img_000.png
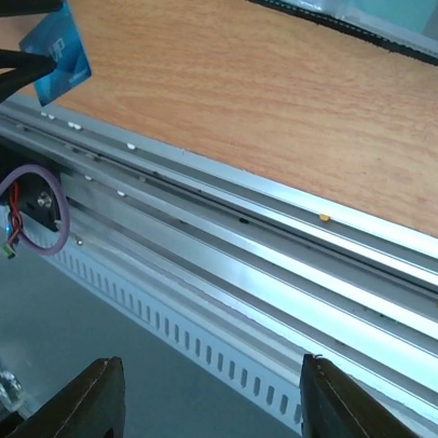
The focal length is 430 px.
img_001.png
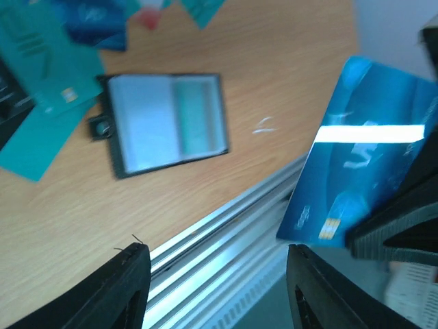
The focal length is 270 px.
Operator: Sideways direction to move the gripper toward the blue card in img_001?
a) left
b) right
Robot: b
